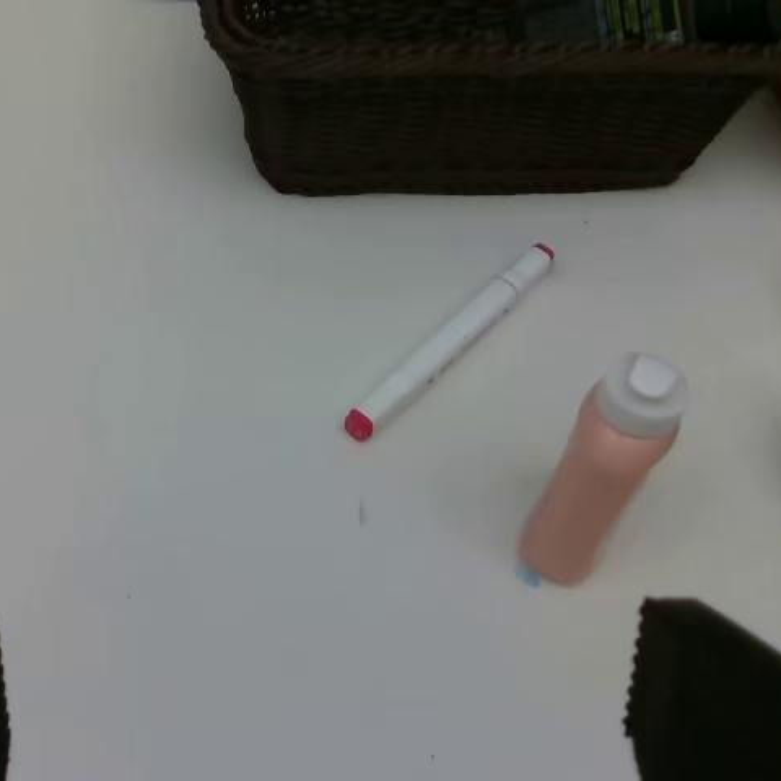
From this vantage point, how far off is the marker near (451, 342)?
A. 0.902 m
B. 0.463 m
B
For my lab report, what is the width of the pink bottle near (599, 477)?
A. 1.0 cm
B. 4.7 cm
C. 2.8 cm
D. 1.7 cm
C
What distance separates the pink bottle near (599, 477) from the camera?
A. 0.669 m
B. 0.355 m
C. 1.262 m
B
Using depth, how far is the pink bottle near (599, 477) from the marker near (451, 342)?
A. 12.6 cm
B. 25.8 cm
A
